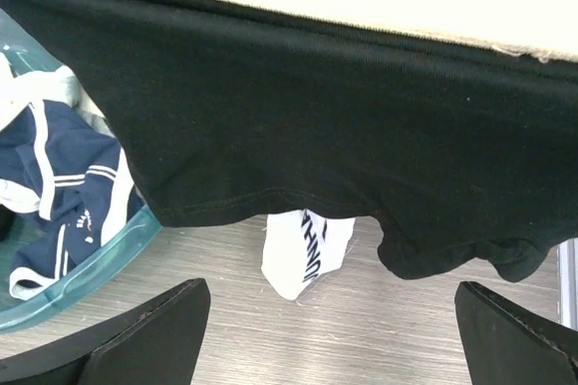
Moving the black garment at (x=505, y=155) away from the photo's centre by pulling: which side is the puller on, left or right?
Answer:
Right
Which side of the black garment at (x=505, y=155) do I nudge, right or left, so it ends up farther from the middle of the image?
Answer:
Left
